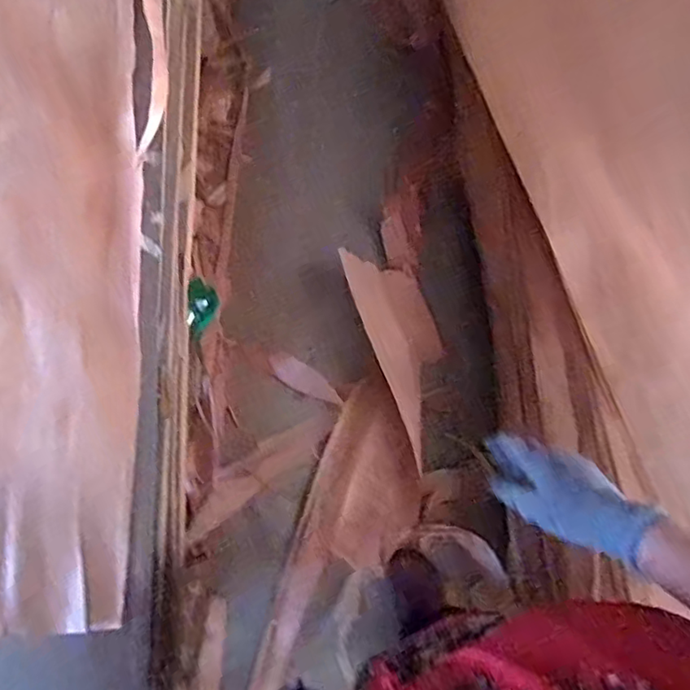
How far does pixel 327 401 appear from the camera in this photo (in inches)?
52.73

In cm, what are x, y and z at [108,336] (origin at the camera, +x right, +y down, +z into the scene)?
(-23.9, -0.9, 59.0)

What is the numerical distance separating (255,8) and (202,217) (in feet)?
2.484

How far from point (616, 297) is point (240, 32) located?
4.205 ft

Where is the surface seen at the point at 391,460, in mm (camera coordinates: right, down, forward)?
(94, 238, 1292)

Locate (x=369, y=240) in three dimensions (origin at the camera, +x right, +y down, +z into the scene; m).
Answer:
(0.057, -0.259, 1.456)

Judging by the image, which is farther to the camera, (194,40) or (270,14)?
(270,14)

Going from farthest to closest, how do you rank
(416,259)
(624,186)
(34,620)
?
(416,259)
(624,186)
(34,620)

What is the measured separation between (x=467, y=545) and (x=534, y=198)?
684 mm

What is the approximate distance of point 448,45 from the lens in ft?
4.595

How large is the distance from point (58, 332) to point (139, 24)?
1.280 feet

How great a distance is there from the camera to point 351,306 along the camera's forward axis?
4.301ft

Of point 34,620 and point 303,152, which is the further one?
point 303,152

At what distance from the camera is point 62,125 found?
25.43 inches

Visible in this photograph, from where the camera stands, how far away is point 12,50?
0.661m

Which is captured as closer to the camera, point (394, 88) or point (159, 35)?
point (159, 35)

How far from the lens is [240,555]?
1.264 m

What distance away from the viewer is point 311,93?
1548 mm

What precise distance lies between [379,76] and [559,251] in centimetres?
73.8

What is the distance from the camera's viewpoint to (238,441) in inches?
51.77

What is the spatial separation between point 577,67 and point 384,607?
1.101 m

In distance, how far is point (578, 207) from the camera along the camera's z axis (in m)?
1.119

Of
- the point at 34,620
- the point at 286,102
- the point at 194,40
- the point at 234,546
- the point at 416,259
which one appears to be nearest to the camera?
the point at 34,620
